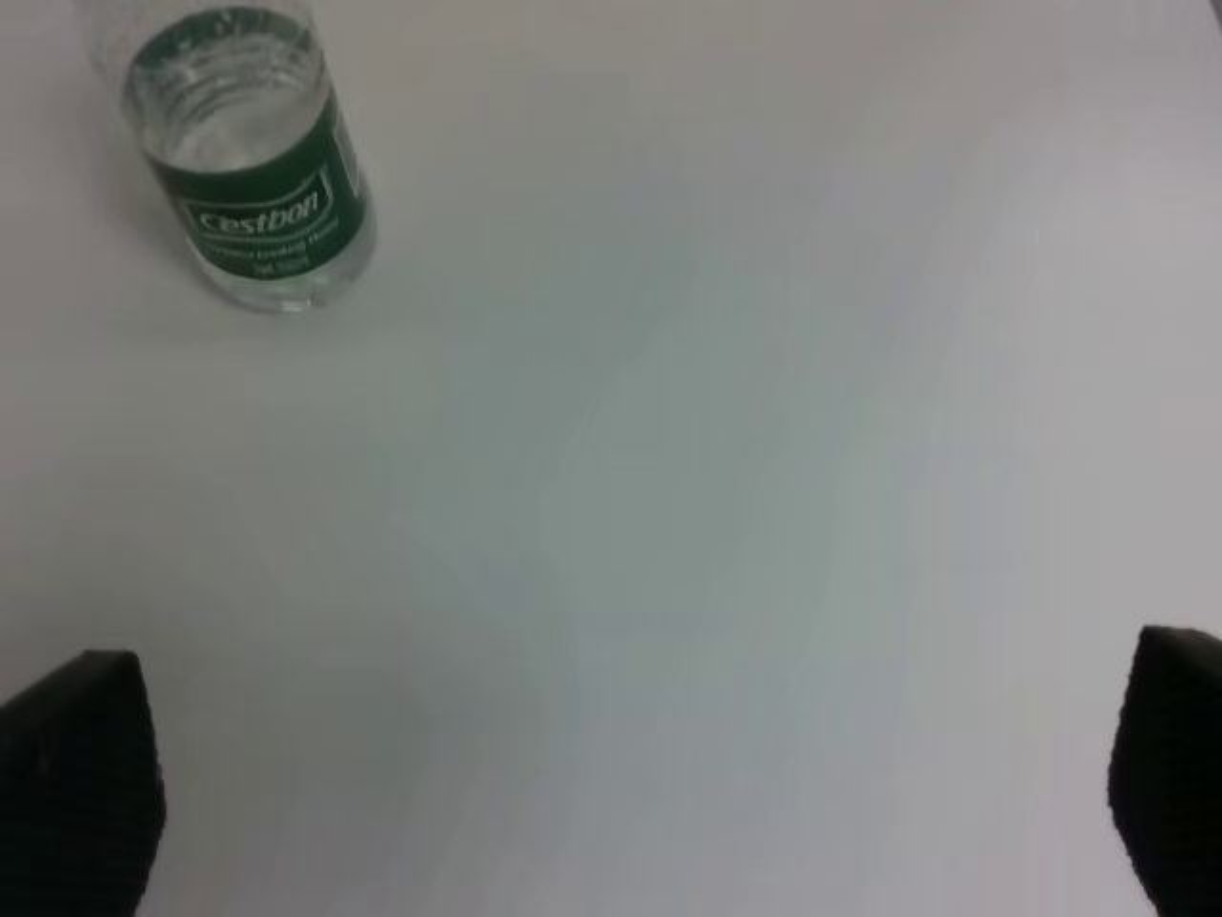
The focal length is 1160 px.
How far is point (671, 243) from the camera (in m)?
0.39
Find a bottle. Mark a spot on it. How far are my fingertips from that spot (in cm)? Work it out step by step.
Where the fingertips would meet: pixel (639, 747), depth ~ 12.0 cm
Bottle: pixel (251, 172), depth ~ 30.8 cm
Forward = object depth - fingertip depth = 30.8 - 12.0 = 18.8 cm
Right of the fingertips ~ -9.8 cm
Down from the fingertips ~ -10.5 cm
Total distance = sqrt(forward**2 + right**2 + down**2) = sqrt(18.8**2 + (-9.8)**2 + (-10.5)**2) = 23.7 cm
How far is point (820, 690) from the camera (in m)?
0.32
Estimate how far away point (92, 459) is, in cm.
34.4
